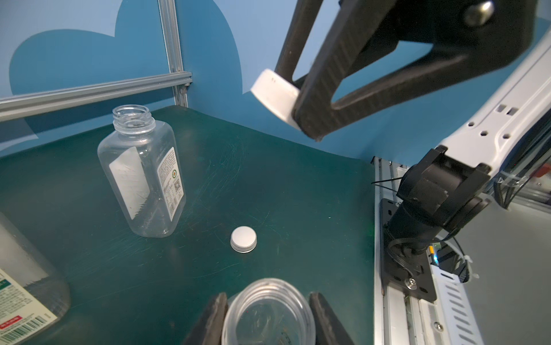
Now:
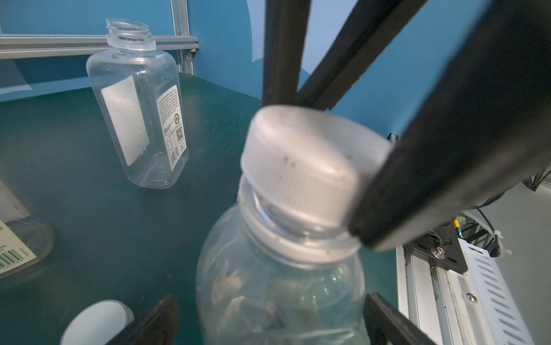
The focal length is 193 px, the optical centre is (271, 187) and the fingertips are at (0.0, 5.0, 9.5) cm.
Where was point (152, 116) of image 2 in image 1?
[153, 184]
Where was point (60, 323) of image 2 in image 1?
out of view
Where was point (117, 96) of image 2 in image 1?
[123, 171]
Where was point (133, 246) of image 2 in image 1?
[139, 297]
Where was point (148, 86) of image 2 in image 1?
[150, 162]
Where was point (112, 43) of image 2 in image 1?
[119, 129]
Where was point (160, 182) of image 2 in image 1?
[160, 231]
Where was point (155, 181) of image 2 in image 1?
[156, 230]
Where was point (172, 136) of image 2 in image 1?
[171, 190]
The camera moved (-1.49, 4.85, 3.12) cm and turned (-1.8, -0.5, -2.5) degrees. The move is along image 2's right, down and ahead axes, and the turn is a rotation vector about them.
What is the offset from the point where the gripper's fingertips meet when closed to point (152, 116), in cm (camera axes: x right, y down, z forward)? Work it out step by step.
Match in image 1: (153, 184)
Lens distortion: small, but non-square pixels can throw off triangulation
Estimated depth ≈ 19.2 cm
Right of the camera ≈ -11.9 cm
Down from the camera ≈ -6.7 cm
From the fingertips = (right, down, depth) - fingertips = (-11.9, -6.7, 19.2) - (0.0, 5.0, 9.5) = (-11.9, -11.7, 9.7) cm
Would closing now pinch that exact spot? no
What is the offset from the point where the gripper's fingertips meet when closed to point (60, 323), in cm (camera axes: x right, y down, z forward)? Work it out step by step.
Match in image 1: out of view, so can't triangulate
Estimated depth ≈ 14.1 cm
Right of the camera ≈ -15.7 cm
Down from the camera ≈ 9.3 cm
From the fingertips = (right, down, depth) - fingertips = (-15.7, 9.3, 14.1) - (0.0, 5.0, 9.5) = (-15.7, 4.3, 4.6) cm
Would closing now pinch that exact spot? no
